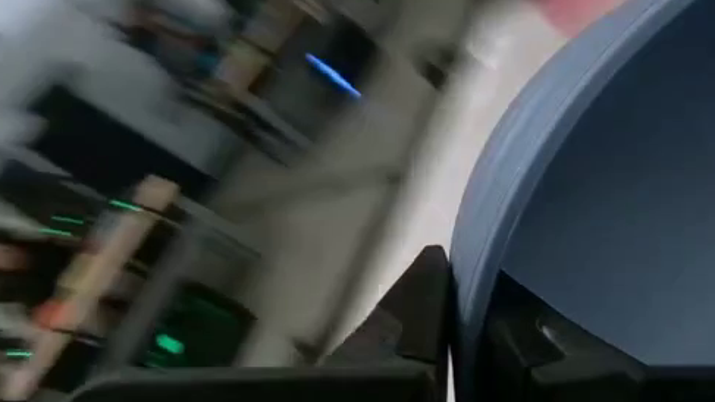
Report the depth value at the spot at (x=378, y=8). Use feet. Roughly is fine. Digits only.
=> 13
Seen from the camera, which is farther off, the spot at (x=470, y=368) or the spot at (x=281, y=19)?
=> spot at (x=281, y=19)
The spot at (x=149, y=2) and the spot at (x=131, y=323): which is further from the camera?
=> spot at (x=149, y=2)
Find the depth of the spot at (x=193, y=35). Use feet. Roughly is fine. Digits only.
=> 12
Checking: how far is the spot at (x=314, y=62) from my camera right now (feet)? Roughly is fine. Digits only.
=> 11
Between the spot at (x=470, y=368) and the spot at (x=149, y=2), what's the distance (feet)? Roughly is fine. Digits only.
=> 13
